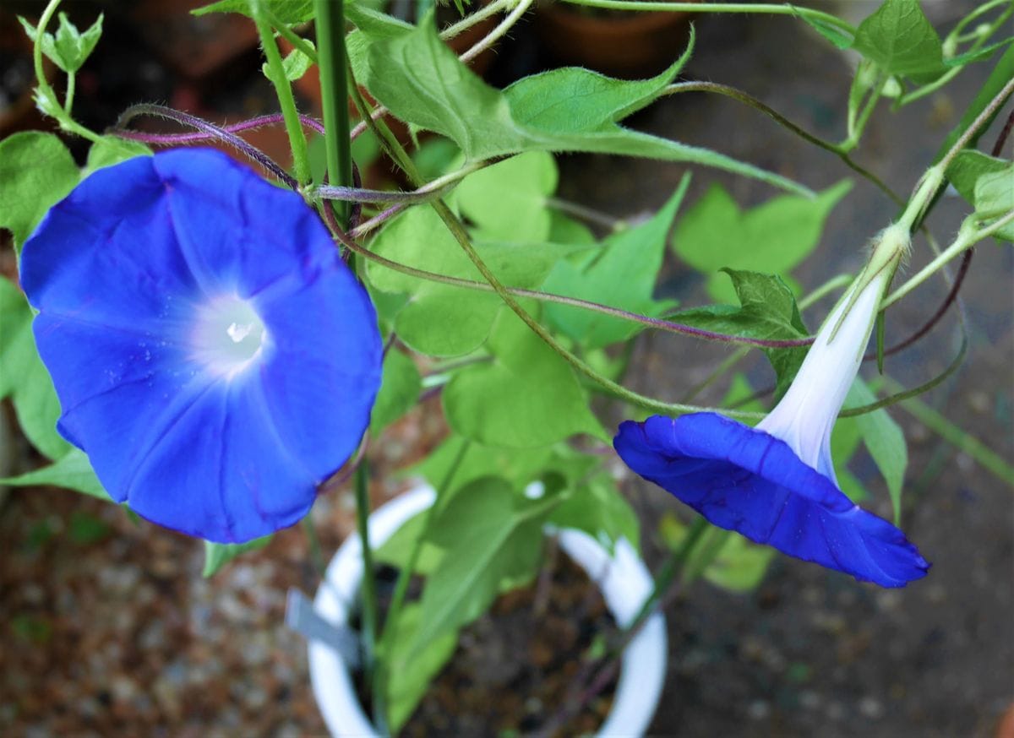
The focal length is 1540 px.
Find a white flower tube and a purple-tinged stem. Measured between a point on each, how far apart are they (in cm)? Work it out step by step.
White flower tube: at (835, 359), depth ≈ 32.3 cm
Purple-tinged stem: at (564, 298), depth ≈ 34.0 cm
Difference in the image plane ≈ 5.8 cm
Depth difference = 34.0 - 32.3 = 1.7 cm
Straight-line distance = √(difference in the image plane² + depth difference²) = √(5.8² + 1.7²) = 6.0 cm
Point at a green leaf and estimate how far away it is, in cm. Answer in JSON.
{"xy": [519, 106], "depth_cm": 31.0}
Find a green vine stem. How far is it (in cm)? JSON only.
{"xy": [789, 127], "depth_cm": 34.2}
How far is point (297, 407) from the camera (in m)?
0.30
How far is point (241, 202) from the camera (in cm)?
28.4
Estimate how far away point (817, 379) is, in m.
0.33
